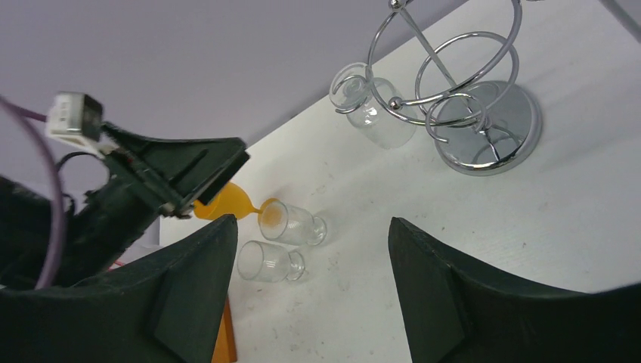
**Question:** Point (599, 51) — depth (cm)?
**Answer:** 43.2 centimetres

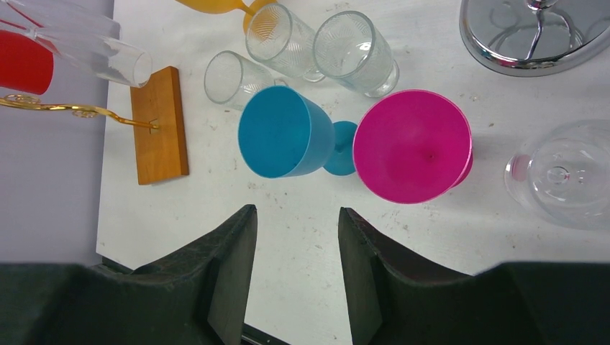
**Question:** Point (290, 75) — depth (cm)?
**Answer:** 40.9 centimetres

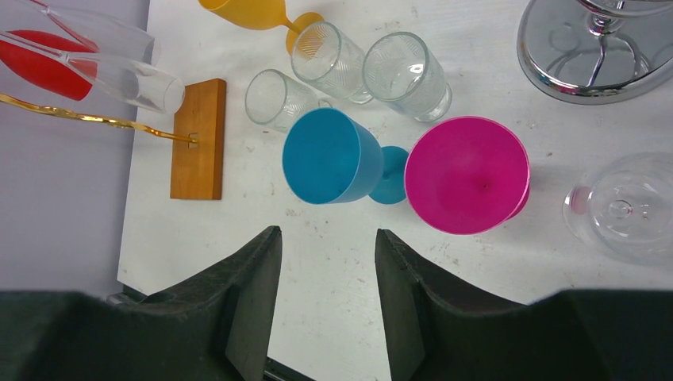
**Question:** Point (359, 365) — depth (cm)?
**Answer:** 44.7 centimetres

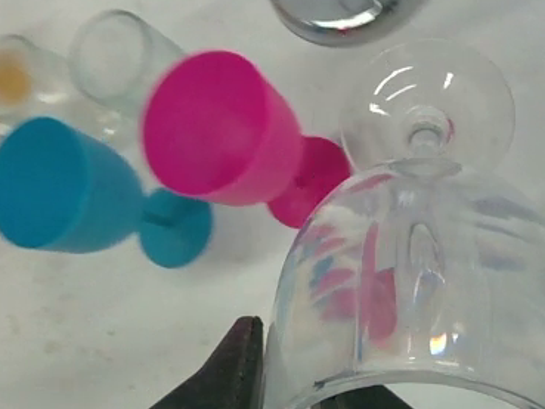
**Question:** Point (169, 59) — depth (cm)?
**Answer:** 47.4 centimetres

